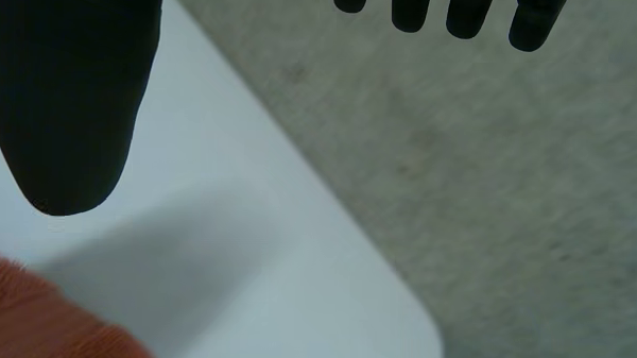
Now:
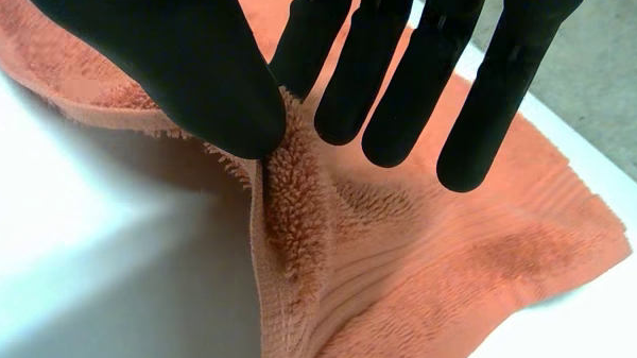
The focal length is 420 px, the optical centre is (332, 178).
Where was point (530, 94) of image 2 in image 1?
[308, 164]
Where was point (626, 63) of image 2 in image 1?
[389, 154]
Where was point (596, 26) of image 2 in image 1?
[368, 115]
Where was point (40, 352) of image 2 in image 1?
out of view
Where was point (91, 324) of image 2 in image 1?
out of view
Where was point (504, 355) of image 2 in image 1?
out of view
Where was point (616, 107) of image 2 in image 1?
[378, 192]
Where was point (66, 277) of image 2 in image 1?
out of view
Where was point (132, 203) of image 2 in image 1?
out of view
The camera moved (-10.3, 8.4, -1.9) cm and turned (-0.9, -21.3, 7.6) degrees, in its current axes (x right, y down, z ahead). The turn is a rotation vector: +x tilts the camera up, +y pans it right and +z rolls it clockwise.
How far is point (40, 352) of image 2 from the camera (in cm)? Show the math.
Match in image 1: out of view, so can't triangulate
Estimated depth ≈ 11.6 cm
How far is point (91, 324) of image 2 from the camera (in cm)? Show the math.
Match in image 1: out of view, so can't triangulate
Estimated depth ≈ 12.6 cm
